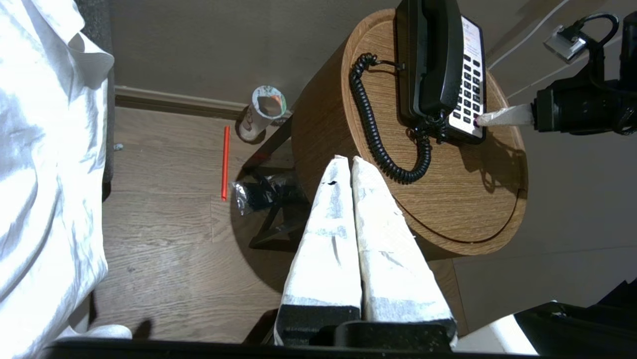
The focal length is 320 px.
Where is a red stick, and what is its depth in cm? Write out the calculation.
Pixel: (225, 162)
Edges: (223, 200), (227, 125)
Apparent size = sqrt((227 - 223)^2 + (200 - 125)^2) = 75 px
Actual size: about 22.8 cm
Depth = focal length * actual size / apparent size = 320 * 22.8 / 75 = 97.3 cm
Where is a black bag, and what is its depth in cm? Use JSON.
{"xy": [259, 192], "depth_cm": 94.0}
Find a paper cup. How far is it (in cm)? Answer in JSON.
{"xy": [264, 109], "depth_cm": 86.0}
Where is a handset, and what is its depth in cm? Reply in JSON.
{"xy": [437, 55], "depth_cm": 43.2}
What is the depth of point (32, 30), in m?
0.21
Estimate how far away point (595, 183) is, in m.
0.87
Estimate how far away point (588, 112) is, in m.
0.39
